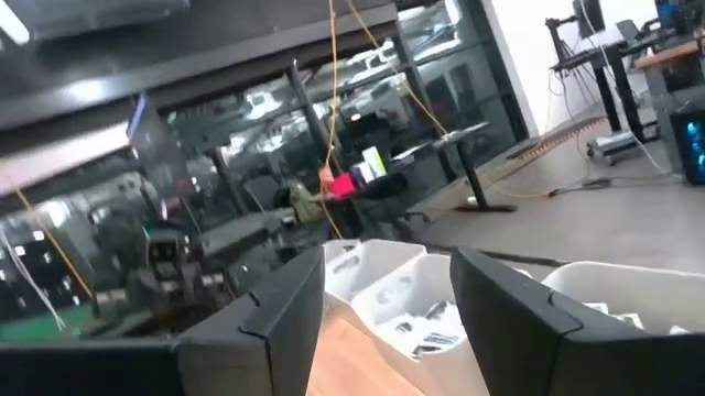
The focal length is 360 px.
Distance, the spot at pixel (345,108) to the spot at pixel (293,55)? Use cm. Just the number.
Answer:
75.8
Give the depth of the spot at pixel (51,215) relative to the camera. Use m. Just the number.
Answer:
3.044
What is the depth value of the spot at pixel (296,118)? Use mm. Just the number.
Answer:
3742
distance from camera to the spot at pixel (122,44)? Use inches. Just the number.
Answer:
120.3
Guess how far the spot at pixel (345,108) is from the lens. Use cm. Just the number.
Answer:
392.2
